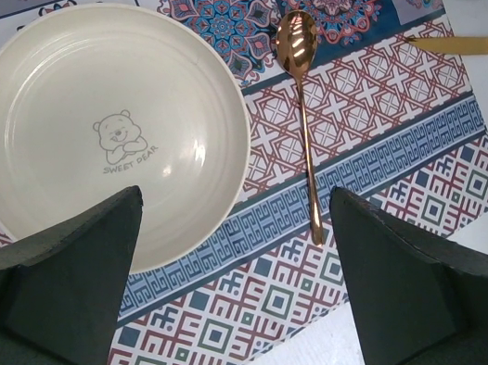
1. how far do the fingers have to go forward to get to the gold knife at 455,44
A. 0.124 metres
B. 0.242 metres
B
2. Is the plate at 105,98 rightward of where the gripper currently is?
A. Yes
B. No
B
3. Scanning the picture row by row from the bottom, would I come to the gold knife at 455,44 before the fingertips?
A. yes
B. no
B
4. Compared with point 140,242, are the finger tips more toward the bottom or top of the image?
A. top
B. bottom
A
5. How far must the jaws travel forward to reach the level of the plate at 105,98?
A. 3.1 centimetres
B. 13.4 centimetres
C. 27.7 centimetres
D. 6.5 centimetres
B
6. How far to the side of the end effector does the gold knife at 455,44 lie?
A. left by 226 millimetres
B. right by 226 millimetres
B
